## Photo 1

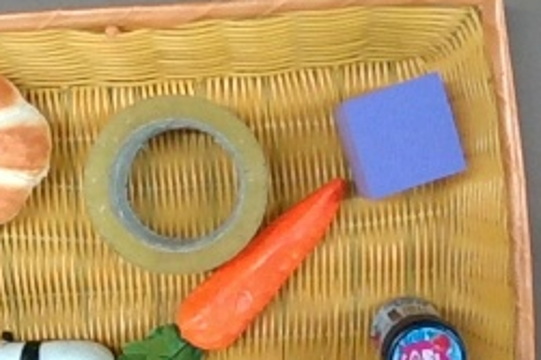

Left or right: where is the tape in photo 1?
left
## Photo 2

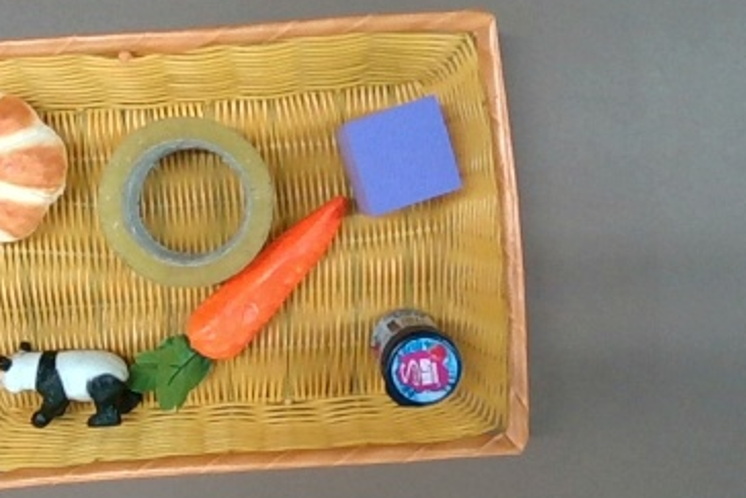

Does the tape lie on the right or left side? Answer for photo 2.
left
